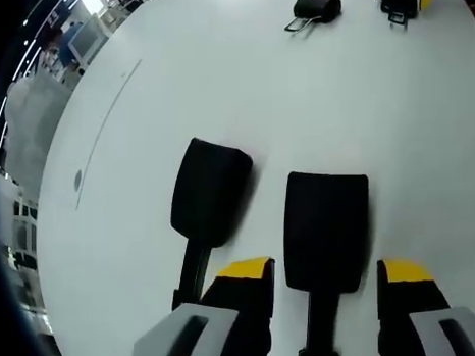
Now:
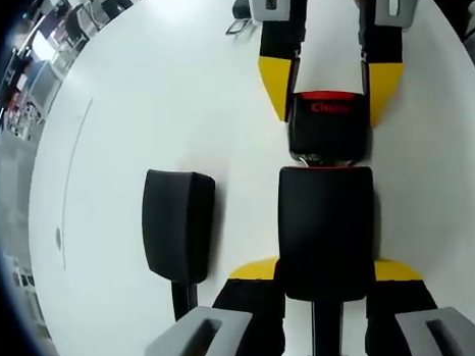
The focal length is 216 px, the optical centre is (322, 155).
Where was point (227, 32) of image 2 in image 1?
[286, 28]
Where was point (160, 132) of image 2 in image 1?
[206, 106]
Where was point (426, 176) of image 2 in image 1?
[441, 197]
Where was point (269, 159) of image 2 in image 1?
[306, 152]
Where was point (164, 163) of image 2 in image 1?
[208, 135]
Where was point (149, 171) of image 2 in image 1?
[193, 139]
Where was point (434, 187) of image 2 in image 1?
[446, 208]
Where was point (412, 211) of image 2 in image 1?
[422, 225]
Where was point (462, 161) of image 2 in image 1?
out of view
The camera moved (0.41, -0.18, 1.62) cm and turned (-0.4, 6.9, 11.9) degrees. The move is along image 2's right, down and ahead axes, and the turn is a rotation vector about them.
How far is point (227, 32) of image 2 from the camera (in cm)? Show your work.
In image 1: (286, 28)
Lens distortion: too large to triangulate
Estimated depth ≈ 19.4 cm
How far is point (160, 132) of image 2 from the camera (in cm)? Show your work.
In image 1: (206, 106)
Lens distortion: too large to triangulate
Estimated depth ≈ 15.8 cm
